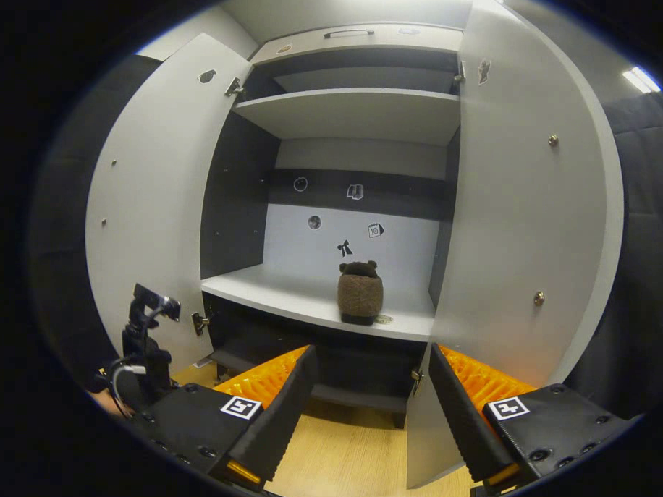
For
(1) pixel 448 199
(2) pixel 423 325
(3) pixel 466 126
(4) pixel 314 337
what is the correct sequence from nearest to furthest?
(3) pixel 466 126
(2) pixel 423 325
(1) pixel 448 199
(4) pixel 314 337

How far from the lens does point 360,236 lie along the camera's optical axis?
1.969 feet

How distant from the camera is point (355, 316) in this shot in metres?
0.362

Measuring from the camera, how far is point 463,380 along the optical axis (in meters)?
0.081

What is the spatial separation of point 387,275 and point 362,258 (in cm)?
8.5

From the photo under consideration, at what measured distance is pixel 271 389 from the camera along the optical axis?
0.089 metres

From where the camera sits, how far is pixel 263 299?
0.407 metres

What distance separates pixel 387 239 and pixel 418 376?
38.6 centimetres

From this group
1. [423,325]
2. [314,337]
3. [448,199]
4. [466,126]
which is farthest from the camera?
[314,337]

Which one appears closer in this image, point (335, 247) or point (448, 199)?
point (448, 199)

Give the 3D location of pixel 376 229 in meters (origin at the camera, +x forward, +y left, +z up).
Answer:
(0.585, -0.116, 0.055)

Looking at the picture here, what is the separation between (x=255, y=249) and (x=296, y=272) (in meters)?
0.142

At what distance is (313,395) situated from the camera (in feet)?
1.146

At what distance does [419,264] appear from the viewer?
1.841 ft

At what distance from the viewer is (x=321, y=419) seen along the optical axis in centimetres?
37.4

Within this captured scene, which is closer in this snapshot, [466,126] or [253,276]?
[466,126]

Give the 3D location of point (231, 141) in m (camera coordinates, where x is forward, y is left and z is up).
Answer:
(0.441, 0.239, 0.271)

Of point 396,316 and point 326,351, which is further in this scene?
point 326,351

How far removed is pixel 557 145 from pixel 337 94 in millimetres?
396

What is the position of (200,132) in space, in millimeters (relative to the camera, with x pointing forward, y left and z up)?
(341, 269, 250)

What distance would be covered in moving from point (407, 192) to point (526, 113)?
18.66 inches

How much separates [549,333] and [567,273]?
0.032 m

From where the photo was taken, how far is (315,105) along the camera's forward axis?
39.1 cm
